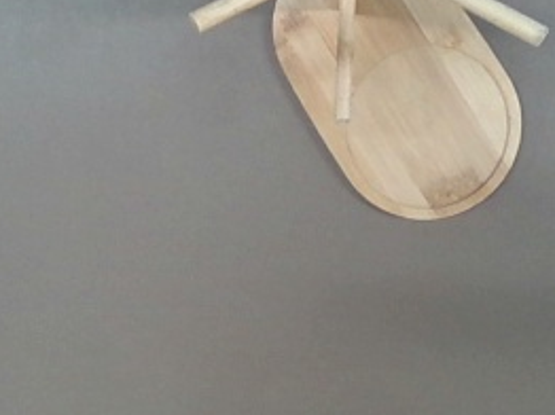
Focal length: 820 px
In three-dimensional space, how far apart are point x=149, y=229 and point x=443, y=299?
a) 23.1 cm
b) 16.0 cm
a)
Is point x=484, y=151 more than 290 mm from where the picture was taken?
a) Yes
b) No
a)
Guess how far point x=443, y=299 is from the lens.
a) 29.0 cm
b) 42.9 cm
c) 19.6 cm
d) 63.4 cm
d)
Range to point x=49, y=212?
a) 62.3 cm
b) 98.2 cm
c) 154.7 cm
a)
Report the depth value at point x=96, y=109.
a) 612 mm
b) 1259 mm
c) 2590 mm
a)
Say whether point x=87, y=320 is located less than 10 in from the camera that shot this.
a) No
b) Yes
a)
